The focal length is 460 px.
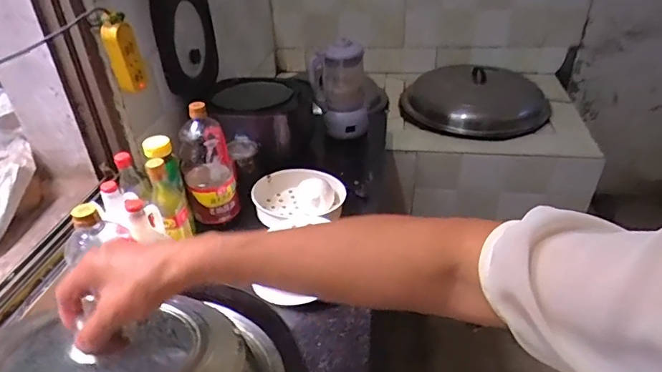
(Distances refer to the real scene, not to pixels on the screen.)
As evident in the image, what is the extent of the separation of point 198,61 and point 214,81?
0.310 ft

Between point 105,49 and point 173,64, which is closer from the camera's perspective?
point 105,49

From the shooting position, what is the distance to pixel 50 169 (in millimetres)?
1063

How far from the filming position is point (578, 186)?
1522mm

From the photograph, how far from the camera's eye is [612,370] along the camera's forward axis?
0.896 ft

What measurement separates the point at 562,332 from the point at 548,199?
4.723ft

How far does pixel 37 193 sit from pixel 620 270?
105.3 centimetres

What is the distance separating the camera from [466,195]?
155.8cm

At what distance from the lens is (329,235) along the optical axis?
0.368 meters

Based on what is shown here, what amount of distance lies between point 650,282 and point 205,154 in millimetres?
854

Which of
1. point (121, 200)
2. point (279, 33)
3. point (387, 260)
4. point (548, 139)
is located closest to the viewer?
point (387, 260)

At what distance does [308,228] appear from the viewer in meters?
0.385

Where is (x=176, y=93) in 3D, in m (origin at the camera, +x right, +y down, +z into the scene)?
(-0.375, -0.225, 1.124)

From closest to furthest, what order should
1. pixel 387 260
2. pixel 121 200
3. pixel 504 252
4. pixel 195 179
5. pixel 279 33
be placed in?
1. pixel 504 252
2. pixel 387 260
3. pixel 121 200
4. pixel 195 179
5. pixel 279 33

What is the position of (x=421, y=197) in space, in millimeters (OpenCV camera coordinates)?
(302, 39, 1544)

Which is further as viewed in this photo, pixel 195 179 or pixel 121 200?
pixel 195 179

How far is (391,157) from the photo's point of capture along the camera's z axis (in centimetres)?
150.5

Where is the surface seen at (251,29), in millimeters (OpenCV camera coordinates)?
(-265, -525, 1552)

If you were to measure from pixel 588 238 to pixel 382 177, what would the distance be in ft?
4.026

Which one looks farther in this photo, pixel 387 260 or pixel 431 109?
pixel 431 109

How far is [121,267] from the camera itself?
0.383m

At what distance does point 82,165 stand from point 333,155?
71.2 centimetres

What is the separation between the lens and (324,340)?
797 mm
